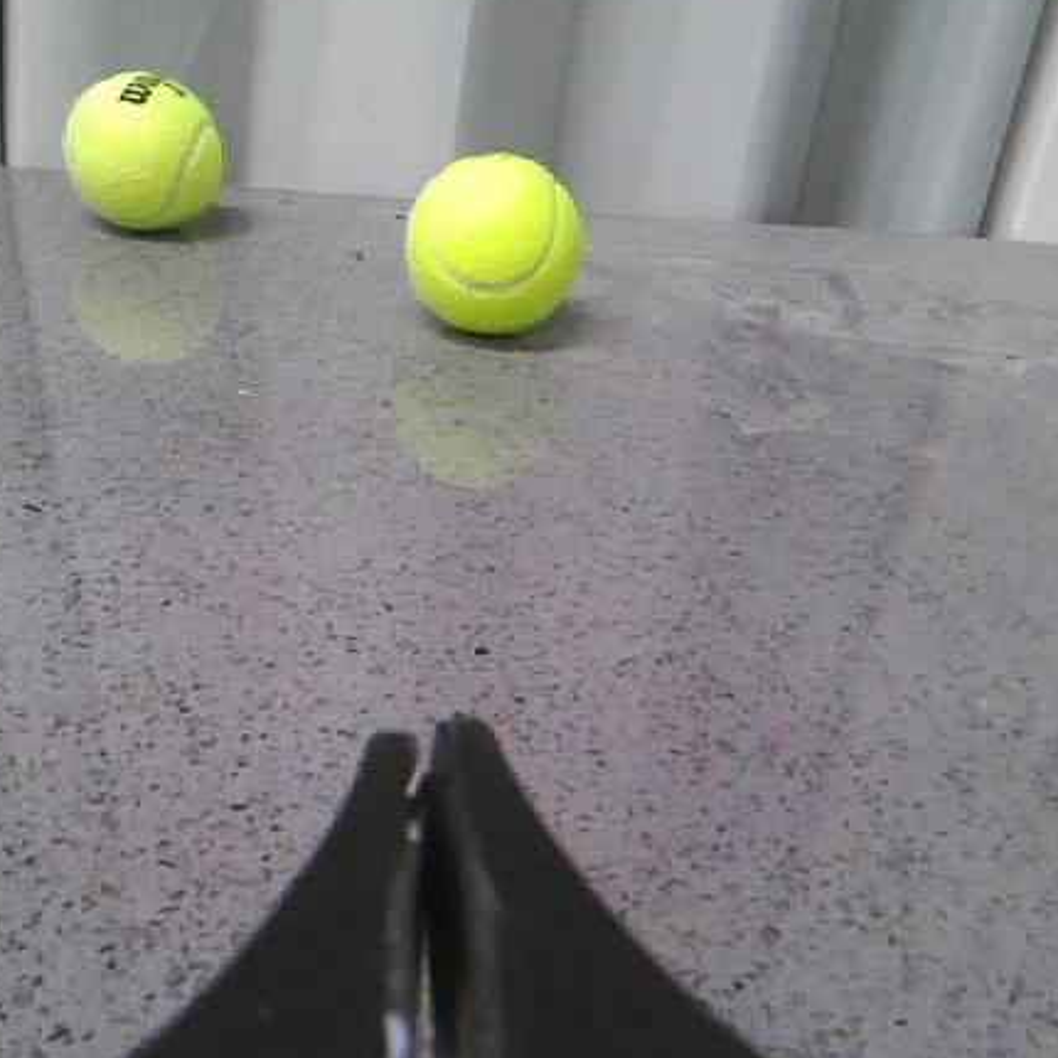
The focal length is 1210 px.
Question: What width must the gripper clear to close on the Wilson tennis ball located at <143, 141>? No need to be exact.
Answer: 7 centimeters

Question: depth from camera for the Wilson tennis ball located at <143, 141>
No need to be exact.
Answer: 51 centimeters

